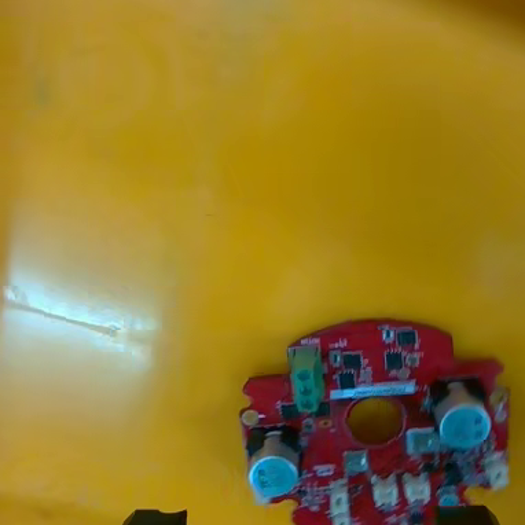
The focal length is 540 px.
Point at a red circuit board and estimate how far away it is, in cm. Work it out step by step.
Location: (329, 452)
Endpoints: (243, 430), (507, 430)
Size in pixels = 507 - 243 = 264 px
True size ≈ 9.1 cm
Depth = focal length * true size / size in pixels = 540 * 9.1 / 264 = 18.6 cm
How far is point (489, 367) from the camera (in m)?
0.177
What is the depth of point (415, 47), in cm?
13.8
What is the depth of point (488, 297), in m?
0.171
